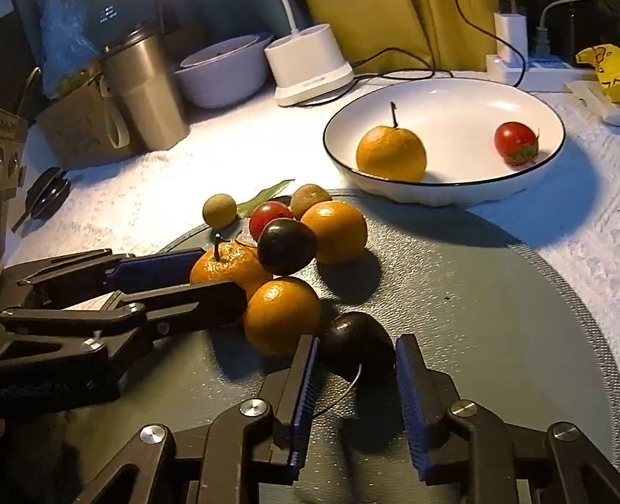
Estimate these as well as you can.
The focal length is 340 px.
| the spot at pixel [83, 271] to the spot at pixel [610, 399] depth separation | 0.068 m |
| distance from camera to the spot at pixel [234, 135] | 0.367 m |
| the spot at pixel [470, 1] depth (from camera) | 0.280 m |
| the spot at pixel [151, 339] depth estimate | 0.118 m |
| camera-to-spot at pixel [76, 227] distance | 0.338 m |
